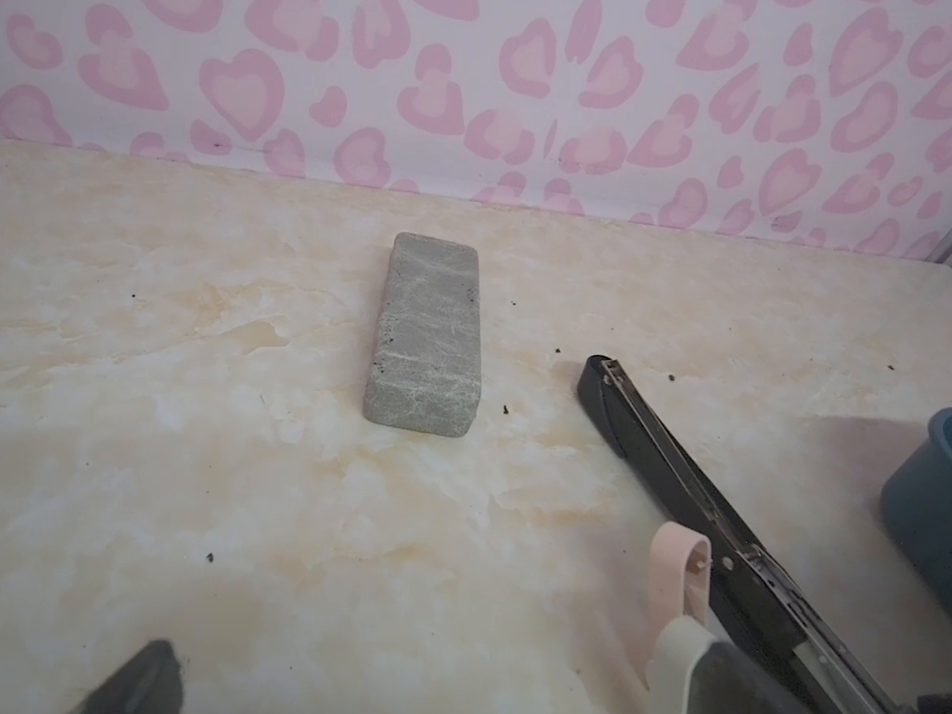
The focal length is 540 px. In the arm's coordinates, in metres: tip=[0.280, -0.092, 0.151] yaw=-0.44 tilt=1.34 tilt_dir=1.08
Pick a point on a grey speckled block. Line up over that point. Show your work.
Grey speckled block: pixel (426, 332)
Going straight down, the gripper lands: below the picture
Offset right in the picture ≈ 0.022 m
Offset up in the picture ≈ 0.229 m
Picture right, in the arm's axes = (cos(yaw), sin(yaw)) = (cos(-0.44), sin(-0.44)) = (0.905, -0.426)
Picture up, in the arm's axes = (-sin(yaw), cos(yaw)) = (0.426, 0.905)
Move = offset right × picture right + offset up × picture up = 0.022 × (0.905, -0.426) + 0.229 × (0.426, 0.905) = (0.117, 0.198) m
New position = tip + move = (0.280, -0.092) + (0.117, 0.198) = (0.397, 0.106) m
Distance to move = √(0.117² + 0.198²) = 0.230 m
Lined up to begin with (within 0.02 m)? 0.230 ≥ 0.02, so no
